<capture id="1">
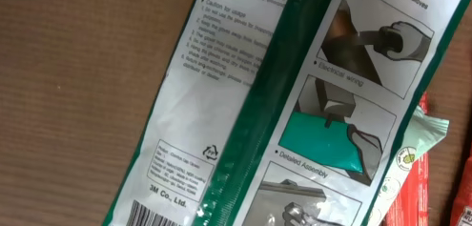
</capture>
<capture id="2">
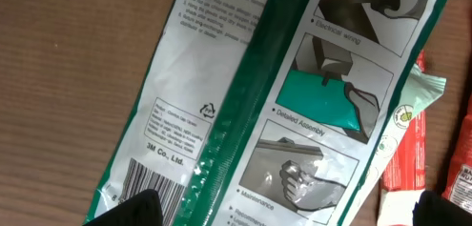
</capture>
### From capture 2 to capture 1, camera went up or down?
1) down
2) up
2) up

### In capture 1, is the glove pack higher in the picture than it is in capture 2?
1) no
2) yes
1) no

